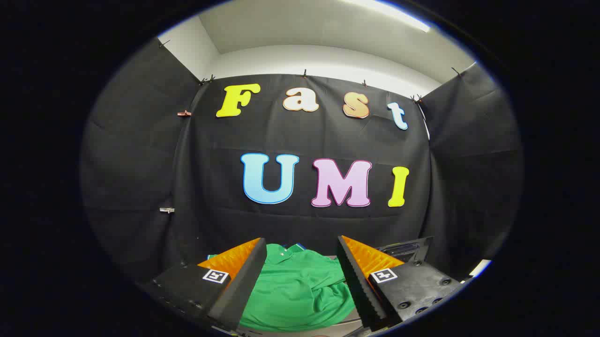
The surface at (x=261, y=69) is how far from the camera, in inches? About 38.7 in.
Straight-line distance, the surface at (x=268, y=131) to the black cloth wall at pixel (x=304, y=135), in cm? About 22.5 cm.
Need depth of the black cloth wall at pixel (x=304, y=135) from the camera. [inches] About 34.9 in.
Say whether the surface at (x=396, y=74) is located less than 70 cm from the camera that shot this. Nope.
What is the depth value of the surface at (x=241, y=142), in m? About 0.842 m.
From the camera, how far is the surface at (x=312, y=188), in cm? About 83.3 cm.
